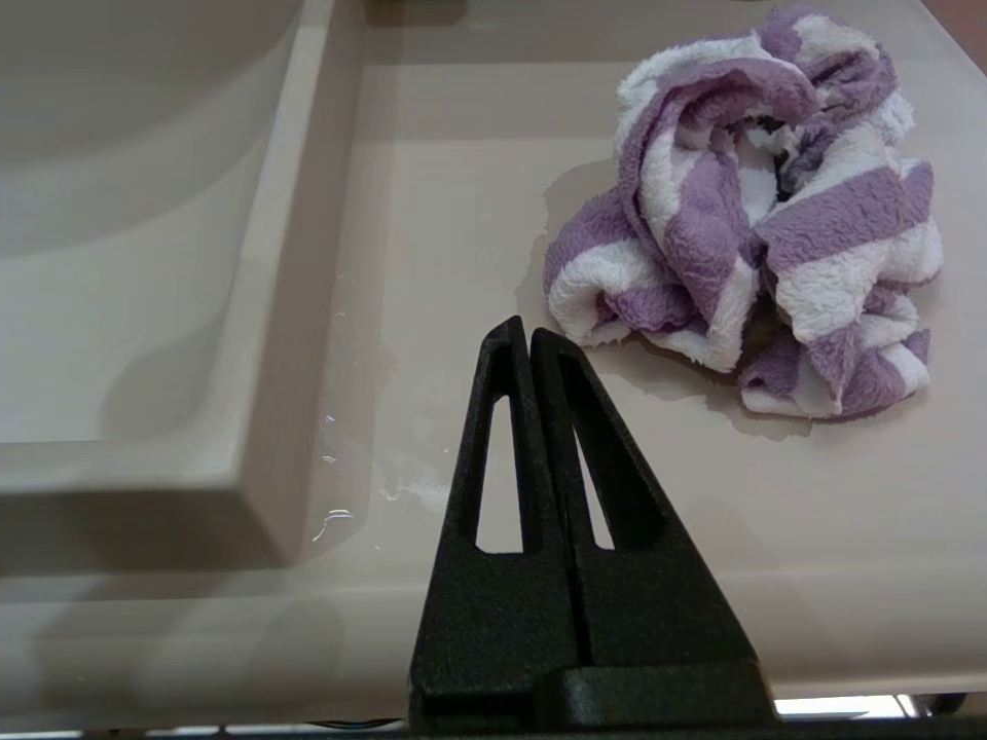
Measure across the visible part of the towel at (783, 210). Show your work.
Physical size ≈ 13.6 cm
Edges: (614, 147), (939, 269)
Size in the image = sqrt((939 - 614)^2 + (269 - 147)^2) = 347 px
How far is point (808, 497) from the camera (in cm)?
22.6
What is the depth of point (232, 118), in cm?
38.0
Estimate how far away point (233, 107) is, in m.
0.382
